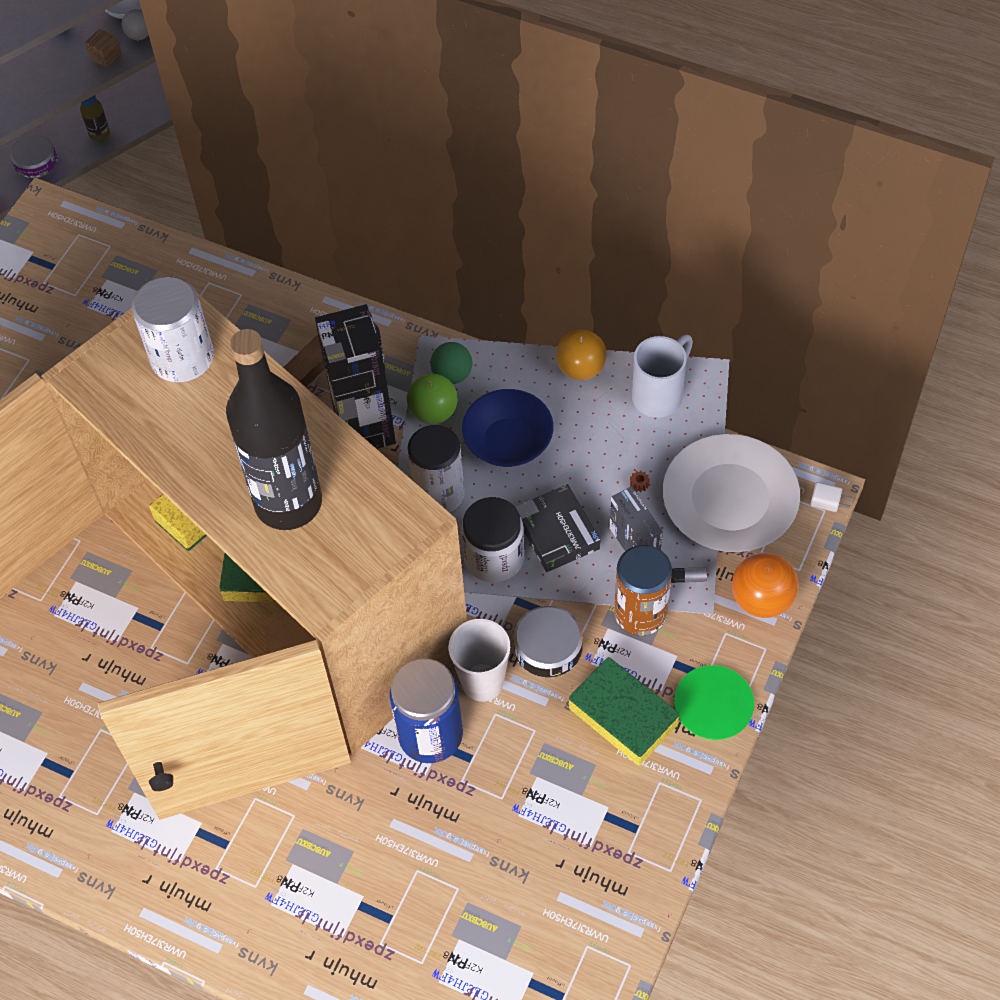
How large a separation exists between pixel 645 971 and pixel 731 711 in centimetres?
33.5

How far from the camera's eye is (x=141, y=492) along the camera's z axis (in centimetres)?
233.3

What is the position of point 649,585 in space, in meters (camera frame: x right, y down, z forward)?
(0.177, 0.101, 2.114)

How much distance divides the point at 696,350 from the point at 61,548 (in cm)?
108.3

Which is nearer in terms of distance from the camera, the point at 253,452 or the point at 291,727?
the point at 253,452

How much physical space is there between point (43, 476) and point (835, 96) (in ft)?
6.448

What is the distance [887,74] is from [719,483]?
5.080 ft

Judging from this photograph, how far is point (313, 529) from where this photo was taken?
1.944 metres

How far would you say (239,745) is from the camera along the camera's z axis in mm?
2006

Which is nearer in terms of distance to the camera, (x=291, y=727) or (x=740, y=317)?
(x=291, y=727)

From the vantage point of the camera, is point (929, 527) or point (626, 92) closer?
point (626, 92)

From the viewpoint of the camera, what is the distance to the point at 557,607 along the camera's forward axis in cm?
220.6

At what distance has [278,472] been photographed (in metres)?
1.840

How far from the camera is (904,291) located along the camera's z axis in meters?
2.515

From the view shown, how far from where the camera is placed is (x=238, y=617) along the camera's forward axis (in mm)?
2236

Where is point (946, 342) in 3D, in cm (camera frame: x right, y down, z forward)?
(80.4, -28.4, 321.0)

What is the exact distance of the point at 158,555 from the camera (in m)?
2.285
